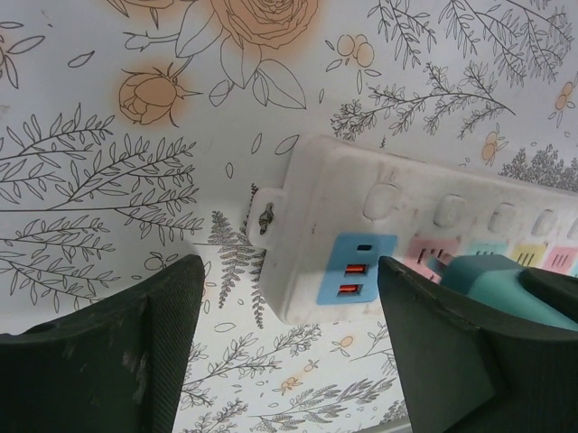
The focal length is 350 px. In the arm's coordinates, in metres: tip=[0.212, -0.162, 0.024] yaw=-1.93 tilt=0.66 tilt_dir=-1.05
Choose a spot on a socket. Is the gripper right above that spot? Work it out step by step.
Socket: pixel (361, 199)
Spot straight below the gripper: (288, 261)
Offset right in the picture ≈ 0.025 m
Offset up in the picture ≈ 0.028 m
Picture right, in the arm's axes = (cos(yaw), sin(yaw)) = (cos(-1.93), sin(-1.93)) = (-0.352, -0.936)
Picture up, in the arm's axes = (-sin(yaw), cos(yaw)) = (0.936, -0.352)
Move = offset right × picture right + offset up × picture up = 0.025 × (-0.352, -0.936) + 0.028 × (0.936, -0.352) = (0.017, -0.033) m
Target = tip + move = (0.212, -0.162) + (0.017, -0.033) = (0.229, -0.195) m
Length of the move = √(0.017² + (-0.033)²) = 0.037 m
Lined up (within 0.02 m)? 0.037 ≥ 0.02, so no
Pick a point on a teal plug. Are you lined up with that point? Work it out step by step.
Teal plug: pixel (491, 276)
Spot straight below the gripper: (288, 261)
Offset right in the picture ≈ 0.060 m
Offset up in the picture ≈ 0.003 m
Picture right, in the arm's axes = (cos(yaw), sin(yaw)) = (cos(-1.93), sin(-1.93)) = (-0.352, -0.936)
Picture up, in the arm's axes = (-sin(yaw), cos(yaw)) = (0.936, -0.352)
Move = offset right × picture right + offset up × picture up = 0.060 × (-0.352, -0.936) + 0.003 × (0.936, -0.352) = (-0.018, -0.057) m
Target = tip + move = (0.212, -0.162) + (-0.018, -0.057) = (0.194, -0.219) m
Length of the move = √((-0.018)² + (-0.057)²) = 0.060 m
Lined up (within 0.02 m)? 0.060 ≥ 0.02, so no
